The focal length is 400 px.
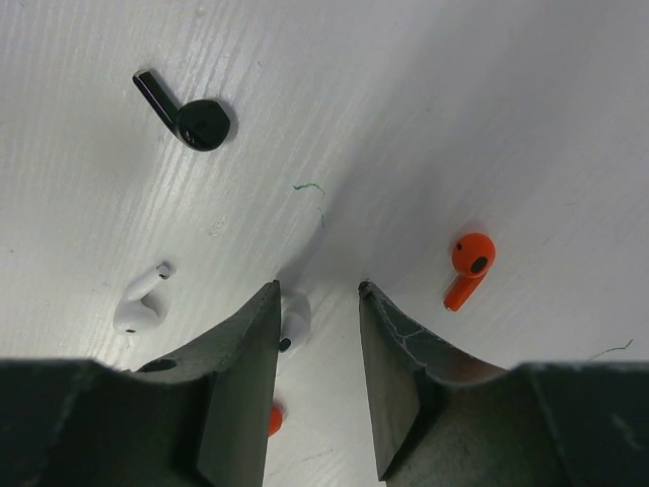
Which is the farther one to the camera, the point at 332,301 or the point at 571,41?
the point at 332,301

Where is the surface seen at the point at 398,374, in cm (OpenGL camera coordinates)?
(1.4, -2.4, -7.3)

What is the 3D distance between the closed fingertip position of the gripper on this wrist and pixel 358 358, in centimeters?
3.8

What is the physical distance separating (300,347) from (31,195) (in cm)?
11.6

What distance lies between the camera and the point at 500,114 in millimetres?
124

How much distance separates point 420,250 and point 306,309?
0.05 metres

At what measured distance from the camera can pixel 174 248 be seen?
0.488 feet

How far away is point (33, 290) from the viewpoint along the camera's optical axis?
160mm

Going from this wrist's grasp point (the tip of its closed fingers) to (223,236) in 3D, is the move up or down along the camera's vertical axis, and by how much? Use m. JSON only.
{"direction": "up", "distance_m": 0.020}

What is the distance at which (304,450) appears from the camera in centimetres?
18.8

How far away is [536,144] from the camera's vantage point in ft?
0.41

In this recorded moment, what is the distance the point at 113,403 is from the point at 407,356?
0.06 meters

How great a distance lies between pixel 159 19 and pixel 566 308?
172 mm

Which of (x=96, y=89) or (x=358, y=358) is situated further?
(x=358, y=358)

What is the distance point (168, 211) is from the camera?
143mm

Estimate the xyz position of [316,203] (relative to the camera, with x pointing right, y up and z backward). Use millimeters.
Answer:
(-3, 14, -139)

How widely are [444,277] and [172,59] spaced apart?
0.388ft

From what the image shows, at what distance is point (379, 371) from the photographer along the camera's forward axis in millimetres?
94

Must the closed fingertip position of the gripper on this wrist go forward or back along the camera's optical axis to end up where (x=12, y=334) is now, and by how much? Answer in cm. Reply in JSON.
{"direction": "forward", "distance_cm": 2.1}

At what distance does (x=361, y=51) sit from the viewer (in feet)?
0.39

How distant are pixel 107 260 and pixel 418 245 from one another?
11.8cm

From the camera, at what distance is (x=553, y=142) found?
0.413ft

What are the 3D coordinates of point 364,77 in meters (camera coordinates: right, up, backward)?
(0.012, 0.052, -0.122)

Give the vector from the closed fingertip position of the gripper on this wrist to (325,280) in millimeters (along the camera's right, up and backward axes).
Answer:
(2, 3, -1)
